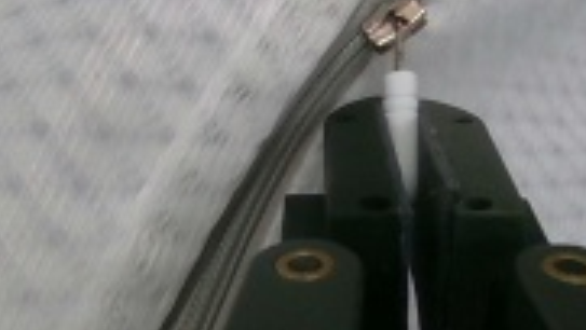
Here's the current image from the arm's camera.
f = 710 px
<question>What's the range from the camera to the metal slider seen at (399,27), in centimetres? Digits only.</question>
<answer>14.3</answer>
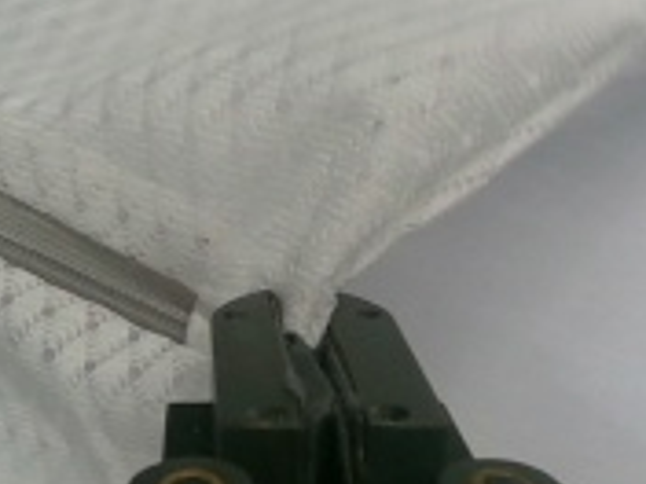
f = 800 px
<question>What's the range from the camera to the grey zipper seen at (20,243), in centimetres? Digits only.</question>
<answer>15.2</answer>
